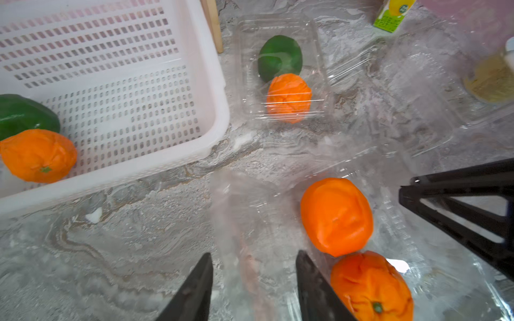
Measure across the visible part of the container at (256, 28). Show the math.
Actual size ≈ 16.7 cm
Edges: (236, 73), (323, 63)
Size in pixels = √((323 - 236)² + (73 - 63)²) = 88 px
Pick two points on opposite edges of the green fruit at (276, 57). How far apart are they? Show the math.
Actual size ≈ 6.8 cm
Edges: (257, 62), (301, 51)
Size in pixels = √((301 - 257)² + (62 - 51)²) = 45 px
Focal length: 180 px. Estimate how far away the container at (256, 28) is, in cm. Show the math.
Depth = focal length · actual size / size in pixels = 180 · 16.7 / 88 = 34.2 cm
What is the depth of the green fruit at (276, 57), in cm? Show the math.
Depth = focal length · actual size / size in pixels = 180 · 6.8 / 45 = 27.2 cm
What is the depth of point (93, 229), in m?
0.240
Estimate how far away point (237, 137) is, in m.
0.287
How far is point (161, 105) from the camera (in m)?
0.306
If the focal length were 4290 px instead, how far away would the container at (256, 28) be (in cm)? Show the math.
Depth = focal length · actual size / size in pixels = 4290 · 16.7 / 88 = 814.1 cm
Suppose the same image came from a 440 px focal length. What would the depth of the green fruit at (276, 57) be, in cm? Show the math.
Depth = focal length · actual size / size in pixels = 440 · 6.8 / 45 = 66.5 cm
